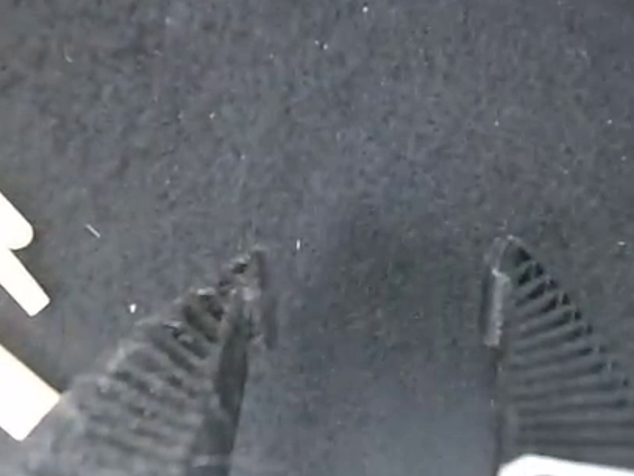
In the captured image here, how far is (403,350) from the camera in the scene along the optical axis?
0.15 m

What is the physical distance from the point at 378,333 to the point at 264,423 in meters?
0.03

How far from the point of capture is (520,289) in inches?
4.45

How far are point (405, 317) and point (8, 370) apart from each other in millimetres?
82

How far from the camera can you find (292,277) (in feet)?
0.49

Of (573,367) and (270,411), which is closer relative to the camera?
(573,367)

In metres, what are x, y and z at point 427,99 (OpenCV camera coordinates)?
(0.022, -0.028, 0.141)

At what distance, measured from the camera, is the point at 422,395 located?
15.5 cm

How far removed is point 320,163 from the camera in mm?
143

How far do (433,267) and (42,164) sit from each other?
82 millimetres

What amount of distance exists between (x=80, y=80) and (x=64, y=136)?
0.01m

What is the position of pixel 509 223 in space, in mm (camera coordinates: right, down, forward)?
(40, -3, 148)

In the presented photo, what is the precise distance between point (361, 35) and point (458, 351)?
0.228 ft

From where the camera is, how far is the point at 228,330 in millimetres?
110

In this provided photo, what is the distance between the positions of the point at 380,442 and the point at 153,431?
77mm

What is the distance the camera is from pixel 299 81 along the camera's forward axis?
13.9 cm

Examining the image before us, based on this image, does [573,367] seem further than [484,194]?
No

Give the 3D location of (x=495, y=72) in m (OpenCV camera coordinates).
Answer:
(0.036, -0.033, 0.141)

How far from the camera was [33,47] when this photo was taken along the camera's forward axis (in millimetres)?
136

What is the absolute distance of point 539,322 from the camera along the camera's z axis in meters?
0.11

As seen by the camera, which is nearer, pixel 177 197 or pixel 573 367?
pixel 573 367
